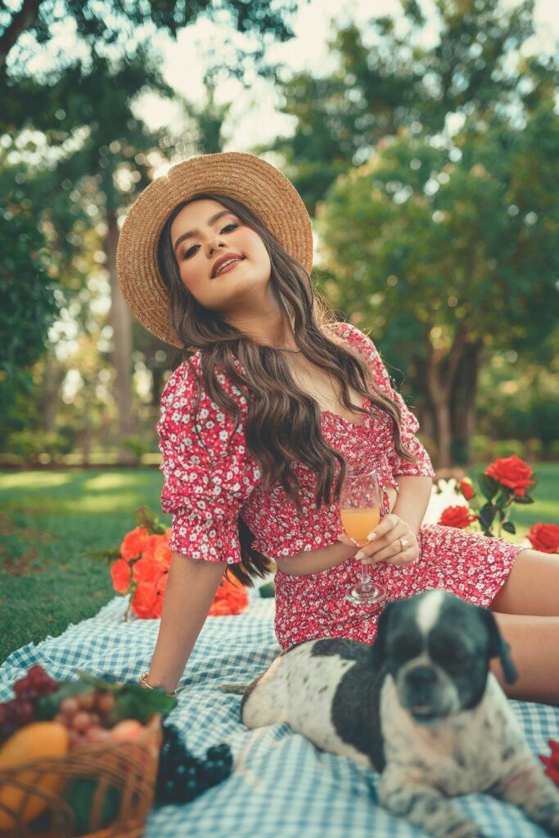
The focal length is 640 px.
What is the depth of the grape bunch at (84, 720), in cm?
140.2
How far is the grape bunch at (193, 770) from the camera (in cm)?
161.0
